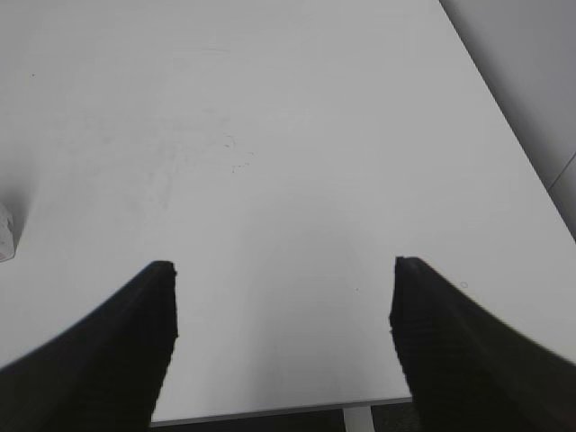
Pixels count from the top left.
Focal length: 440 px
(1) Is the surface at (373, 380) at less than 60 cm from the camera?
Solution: yes
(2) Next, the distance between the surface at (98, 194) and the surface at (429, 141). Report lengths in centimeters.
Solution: 35.5
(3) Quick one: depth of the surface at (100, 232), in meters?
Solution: 0.412
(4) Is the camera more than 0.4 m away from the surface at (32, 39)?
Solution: yes
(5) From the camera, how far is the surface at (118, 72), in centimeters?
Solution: 55.6
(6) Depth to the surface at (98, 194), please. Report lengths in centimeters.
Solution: 43.8
